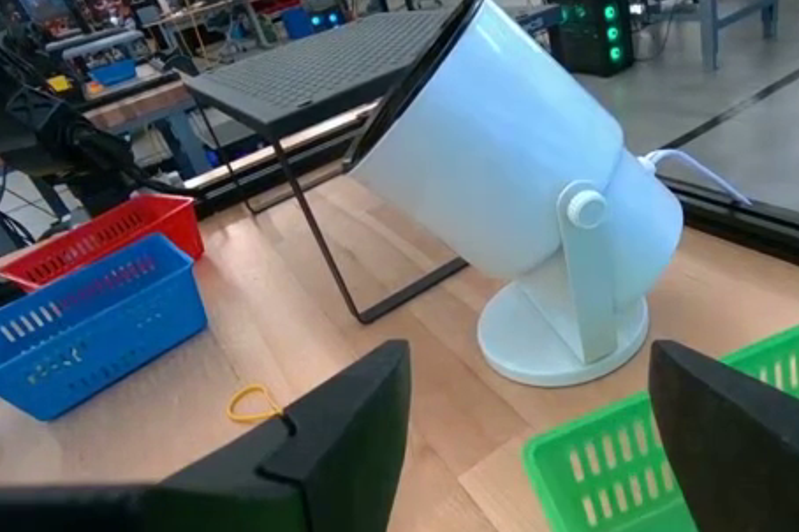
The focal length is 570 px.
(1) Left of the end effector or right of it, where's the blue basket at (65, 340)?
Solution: left
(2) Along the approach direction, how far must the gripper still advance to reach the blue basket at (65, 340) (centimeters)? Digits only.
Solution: 24.5
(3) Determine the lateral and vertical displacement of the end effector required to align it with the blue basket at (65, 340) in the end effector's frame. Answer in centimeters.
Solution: left 29.4; down 12.4
